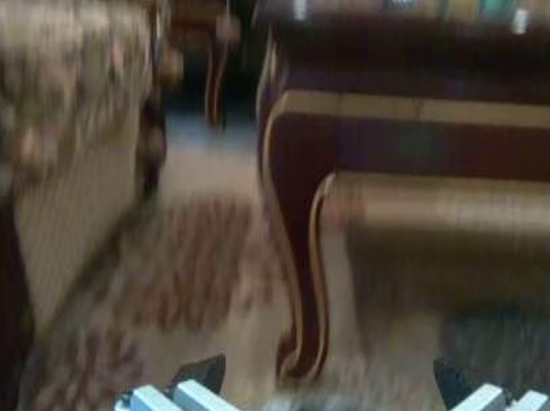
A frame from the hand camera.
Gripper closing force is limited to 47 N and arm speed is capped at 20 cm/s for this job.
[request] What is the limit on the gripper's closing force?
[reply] 47 N
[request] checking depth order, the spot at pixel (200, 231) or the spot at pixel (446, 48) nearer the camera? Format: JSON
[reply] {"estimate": "spot at pixel (446, 48)"}
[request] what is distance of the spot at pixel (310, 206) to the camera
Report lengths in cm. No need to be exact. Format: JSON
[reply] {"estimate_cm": 72}
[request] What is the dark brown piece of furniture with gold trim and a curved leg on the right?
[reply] A table
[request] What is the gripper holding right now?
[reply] Nothing
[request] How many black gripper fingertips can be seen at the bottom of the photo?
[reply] Two
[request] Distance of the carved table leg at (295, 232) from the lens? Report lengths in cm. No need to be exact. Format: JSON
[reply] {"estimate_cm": 73}
